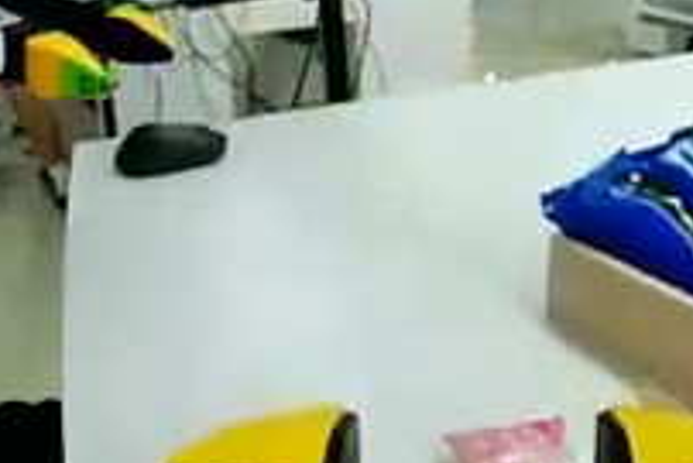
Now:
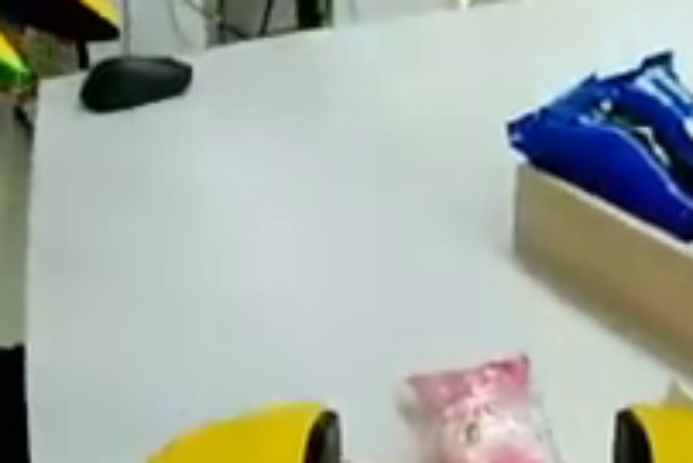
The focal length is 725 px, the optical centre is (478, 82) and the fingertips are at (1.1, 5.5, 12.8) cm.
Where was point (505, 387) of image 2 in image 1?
[540, 445]
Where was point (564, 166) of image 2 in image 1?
[595, 236]
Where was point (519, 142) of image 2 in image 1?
[552, 213]
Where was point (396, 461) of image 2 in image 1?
out of view
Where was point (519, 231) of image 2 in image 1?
[552, 298]
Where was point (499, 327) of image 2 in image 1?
[533, 388]
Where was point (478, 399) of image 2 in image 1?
[514, 455]
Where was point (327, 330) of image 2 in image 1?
[365, 391]
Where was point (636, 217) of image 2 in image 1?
[665, 283]
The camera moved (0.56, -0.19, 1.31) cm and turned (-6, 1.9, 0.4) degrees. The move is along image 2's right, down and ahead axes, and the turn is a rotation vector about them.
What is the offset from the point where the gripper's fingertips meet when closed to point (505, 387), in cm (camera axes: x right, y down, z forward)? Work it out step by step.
In image 1: (540, 445)
Lens distortion: too large to triangulate
Depth by eye ~ 23.5 cm
Right of the camera ~ 1.0 cm
Down from the camera ~ 10.6 cm
From the fingertips = (right, down, depth) - fingertips = (1.0, 10.6, 23.5) - (1.1, 5.5, 12.8) = (-0.1, 5.1, 10.7) cm
Between the fingers? no
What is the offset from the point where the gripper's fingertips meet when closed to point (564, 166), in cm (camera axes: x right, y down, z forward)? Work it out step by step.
In image 1: (595, 236)
Lens distortion: too large to triangulate
Depth by eye ~ 32.8 cm
Right of the camera = (x - centre x) * depth / focal length = (564 - 478) * 32.8 / 725 = 3.9 cm
Down from the camera = (y - centre y) * depth / focal length = (166 - 82) * 32.8 / 725 = 3.8 cm
From the fingertips = (right, down, depth) - fingertips = (3.9, 3.8, 32.8) - (1.1, 5.5, 12.8) = (2.8, -1.7, 20.0) cm
Between the fingers? no
